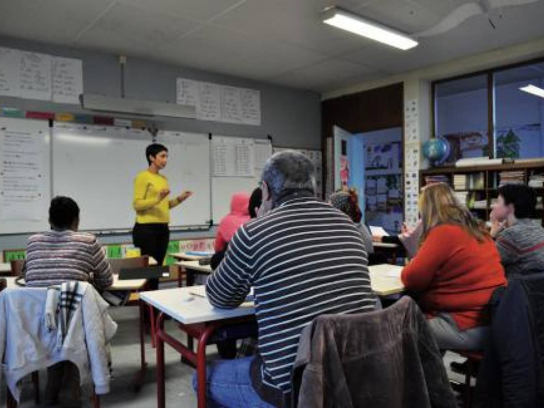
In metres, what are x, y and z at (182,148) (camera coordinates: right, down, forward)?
(-1.14, -0.70, 5.83)

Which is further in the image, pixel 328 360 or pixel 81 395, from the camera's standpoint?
pixel 81 395

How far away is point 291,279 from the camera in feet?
4.48

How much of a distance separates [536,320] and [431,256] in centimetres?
47

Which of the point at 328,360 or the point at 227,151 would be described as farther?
the point at 227,151

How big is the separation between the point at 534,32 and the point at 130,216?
4.86 metres

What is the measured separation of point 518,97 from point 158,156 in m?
5.69

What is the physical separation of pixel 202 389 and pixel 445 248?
1.18 meters

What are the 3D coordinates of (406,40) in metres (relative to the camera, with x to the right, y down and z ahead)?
(1.38, -1.67, 4.66)

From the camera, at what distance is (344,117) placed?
6998mm

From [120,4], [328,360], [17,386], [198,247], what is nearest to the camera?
[328,360]

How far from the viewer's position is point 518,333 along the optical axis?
1.78 m

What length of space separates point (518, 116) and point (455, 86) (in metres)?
1.42

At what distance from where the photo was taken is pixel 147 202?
4.33 meters

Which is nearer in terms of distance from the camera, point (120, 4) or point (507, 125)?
point (120, 4)

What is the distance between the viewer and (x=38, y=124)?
16.0 ft

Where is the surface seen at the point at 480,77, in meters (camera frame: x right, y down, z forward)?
(2.72, -1.64, 5.95)

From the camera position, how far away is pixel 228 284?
1.53 metres

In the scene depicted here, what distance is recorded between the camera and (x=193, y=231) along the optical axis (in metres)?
5.97

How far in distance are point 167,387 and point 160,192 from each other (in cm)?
205

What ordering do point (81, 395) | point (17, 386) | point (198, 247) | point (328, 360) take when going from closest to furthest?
1. point (328, 360)
2. point (17, 386)
3. point (81, 395)
4. point (198, 247)

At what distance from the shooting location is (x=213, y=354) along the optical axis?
3.33 metres

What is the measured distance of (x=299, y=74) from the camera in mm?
6202
